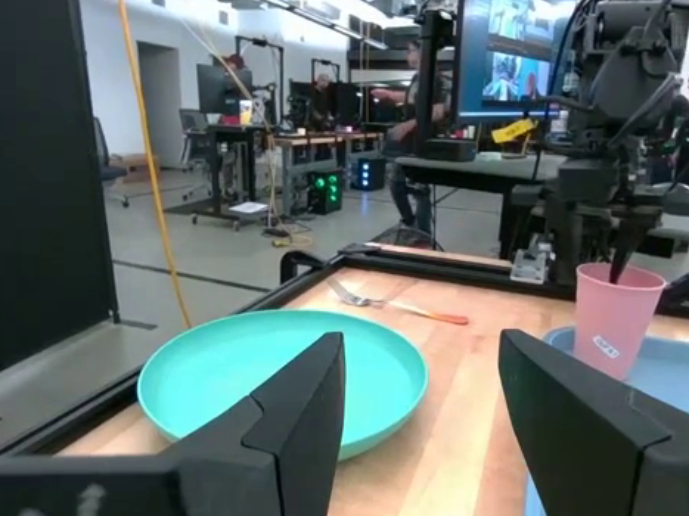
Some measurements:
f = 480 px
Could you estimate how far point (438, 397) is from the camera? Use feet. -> Around 1.4ft
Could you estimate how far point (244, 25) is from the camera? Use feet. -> Around 17.8ft
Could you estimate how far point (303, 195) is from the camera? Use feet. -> Around 17.0ft
